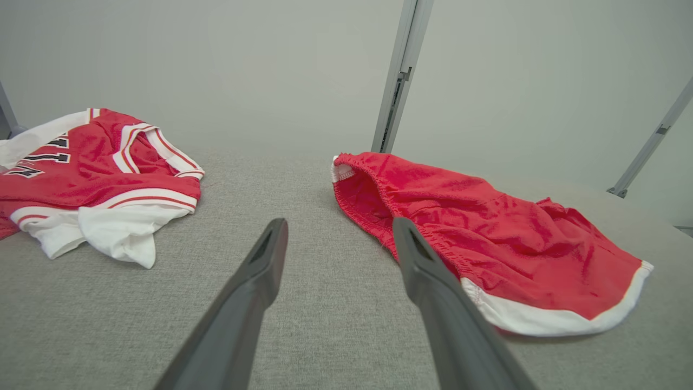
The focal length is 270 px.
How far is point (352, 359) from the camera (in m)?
0.173
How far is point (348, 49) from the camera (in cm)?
67.1
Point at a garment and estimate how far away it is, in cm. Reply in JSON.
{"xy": [552, 280], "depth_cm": 25.1}
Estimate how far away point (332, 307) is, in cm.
20.1
